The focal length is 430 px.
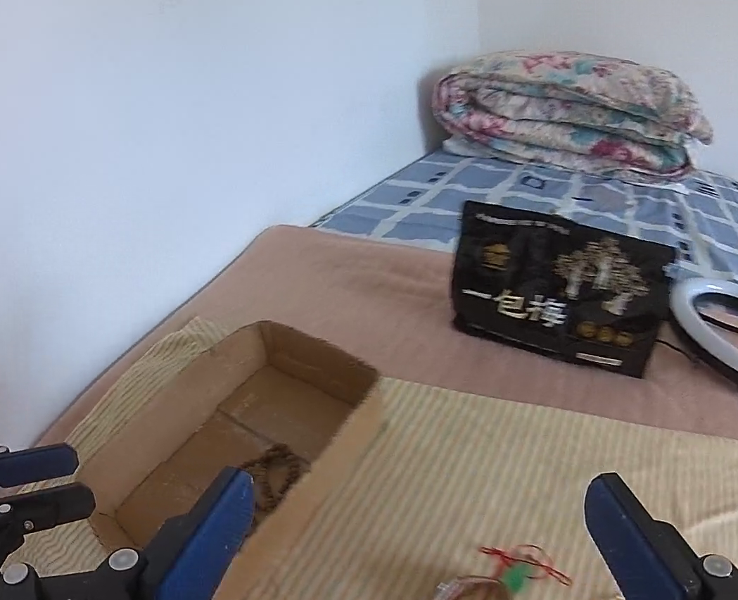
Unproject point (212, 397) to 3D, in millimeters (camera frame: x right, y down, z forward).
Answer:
(-162, 96, 417)

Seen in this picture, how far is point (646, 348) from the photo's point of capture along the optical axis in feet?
1.240

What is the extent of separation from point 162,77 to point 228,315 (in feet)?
1.160

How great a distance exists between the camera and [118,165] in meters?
0.485

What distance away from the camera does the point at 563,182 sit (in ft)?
3.174

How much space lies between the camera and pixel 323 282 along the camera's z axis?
620 mm

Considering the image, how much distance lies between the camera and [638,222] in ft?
2.514

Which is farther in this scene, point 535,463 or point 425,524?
point 535,463

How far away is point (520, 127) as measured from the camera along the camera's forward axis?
3.425 ft

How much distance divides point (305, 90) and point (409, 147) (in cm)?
45.4

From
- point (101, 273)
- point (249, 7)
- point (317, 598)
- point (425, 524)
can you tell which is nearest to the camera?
point (317, 598)

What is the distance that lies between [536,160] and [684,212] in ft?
1.382

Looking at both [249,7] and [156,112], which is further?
[249,7]

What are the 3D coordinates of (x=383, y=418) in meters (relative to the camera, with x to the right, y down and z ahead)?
(0.012, 0.107, 0.381)

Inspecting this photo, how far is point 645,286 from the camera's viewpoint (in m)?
0.368

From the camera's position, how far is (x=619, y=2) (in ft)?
3.420

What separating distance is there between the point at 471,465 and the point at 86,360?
0.502m

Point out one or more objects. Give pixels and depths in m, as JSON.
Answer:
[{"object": "box", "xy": [342, 458], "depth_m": 0.331}]
